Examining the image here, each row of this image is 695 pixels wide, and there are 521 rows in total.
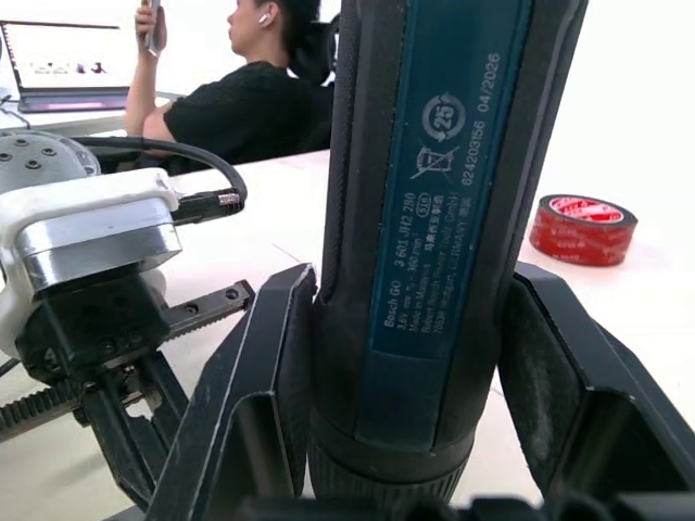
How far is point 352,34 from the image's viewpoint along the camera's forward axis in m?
0.063

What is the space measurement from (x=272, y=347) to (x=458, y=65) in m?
0.049

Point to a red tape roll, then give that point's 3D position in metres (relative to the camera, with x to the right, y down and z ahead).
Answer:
(581, 228), at (0.235, -0.026, 0.429)

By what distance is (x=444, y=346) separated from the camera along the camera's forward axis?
73 mm

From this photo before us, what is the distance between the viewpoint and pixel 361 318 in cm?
7.4

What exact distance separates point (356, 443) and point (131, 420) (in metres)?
0.084

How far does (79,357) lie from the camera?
127 mm

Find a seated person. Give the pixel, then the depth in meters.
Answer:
[244, 87], 0.868 meters

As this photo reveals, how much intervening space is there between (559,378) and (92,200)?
0.400 ft

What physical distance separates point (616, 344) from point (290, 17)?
0.999m

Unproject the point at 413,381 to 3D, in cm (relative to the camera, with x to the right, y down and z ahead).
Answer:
(1.1, 2.3, 7.6)

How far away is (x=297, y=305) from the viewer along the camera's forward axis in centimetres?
7.8

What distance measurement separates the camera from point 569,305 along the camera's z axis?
0.069 metres

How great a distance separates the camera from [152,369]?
140mm

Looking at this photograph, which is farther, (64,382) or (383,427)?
(64,382)

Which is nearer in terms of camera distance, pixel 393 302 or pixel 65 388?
pixel 393 302

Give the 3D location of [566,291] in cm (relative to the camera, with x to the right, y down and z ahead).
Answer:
(3.7, 0.6, 7.3)

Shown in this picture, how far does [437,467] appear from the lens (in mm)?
88

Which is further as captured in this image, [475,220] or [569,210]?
[569,210]
